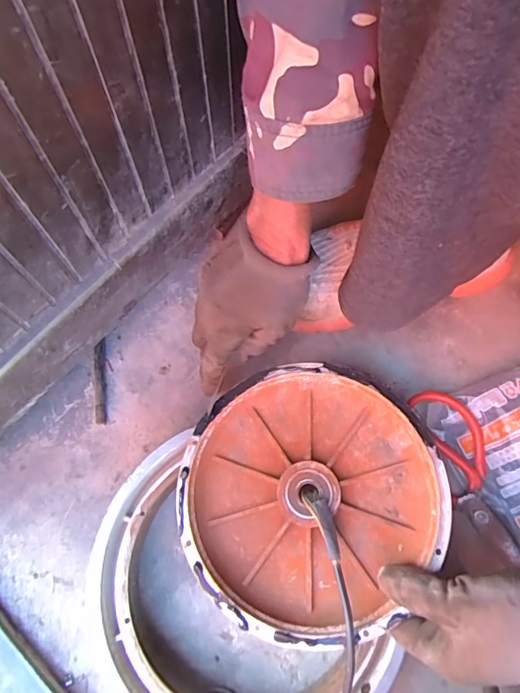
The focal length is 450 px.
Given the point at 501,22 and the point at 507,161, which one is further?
the point at 507,161

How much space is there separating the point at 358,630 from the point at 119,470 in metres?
0.251

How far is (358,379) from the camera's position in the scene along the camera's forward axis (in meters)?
0.395

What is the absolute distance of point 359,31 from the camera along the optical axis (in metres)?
0.259

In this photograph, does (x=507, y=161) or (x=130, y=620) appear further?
(x=130, y=620)

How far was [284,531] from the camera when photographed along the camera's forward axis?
0.381 m

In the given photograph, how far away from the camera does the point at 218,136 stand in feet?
1.382

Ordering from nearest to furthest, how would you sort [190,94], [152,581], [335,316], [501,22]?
[501,22], [190,94], [152,581], [335,316]

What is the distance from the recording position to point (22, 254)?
32.0 centimetres

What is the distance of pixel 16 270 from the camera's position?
325 millimetres

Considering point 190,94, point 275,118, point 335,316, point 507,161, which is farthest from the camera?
point 335,316

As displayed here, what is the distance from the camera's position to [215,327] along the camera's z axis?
0.390m

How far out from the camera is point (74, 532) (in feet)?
1.377

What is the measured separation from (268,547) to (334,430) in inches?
4.46

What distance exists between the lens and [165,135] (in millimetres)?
363

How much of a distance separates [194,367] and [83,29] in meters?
0.306

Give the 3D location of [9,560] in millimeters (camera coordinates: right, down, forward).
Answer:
(-226, 193, 410)

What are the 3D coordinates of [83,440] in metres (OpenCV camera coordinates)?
(-0.175, 0.093, 0.452)

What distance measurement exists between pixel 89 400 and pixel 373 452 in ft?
0.935

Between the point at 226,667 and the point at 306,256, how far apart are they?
0.356 metres

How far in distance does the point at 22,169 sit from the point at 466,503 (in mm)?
452

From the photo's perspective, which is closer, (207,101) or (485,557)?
(207,101)

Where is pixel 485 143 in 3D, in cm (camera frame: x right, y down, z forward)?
(11.9, -10.7, 24.0)
